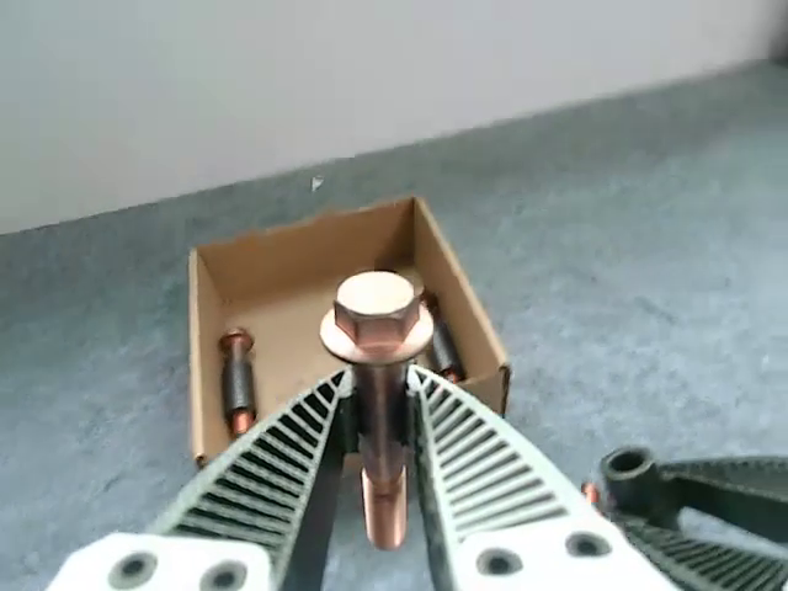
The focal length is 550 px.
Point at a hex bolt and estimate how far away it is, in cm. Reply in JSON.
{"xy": [237, 341], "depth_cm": 33.7}
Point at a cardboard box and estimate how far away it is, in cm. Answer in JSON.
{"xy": [269, 282], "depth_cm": 37.8}
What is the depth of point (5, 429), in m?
0.327
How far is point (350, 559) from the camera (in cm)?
26.1
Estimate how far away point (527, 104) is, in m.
0.512
